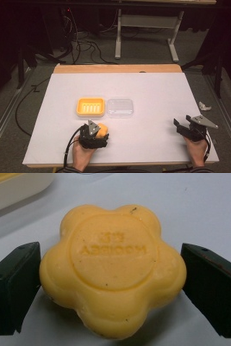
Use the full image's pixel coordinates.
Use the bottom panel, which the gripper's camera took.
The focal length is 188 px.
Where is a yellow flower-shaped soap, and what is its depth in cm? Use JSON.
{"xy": [113, 270], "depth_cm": 7.3}
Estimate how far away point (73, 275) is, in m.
0.074
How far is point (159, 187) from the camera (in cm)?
14.5
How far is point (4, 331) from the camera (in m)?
0.066
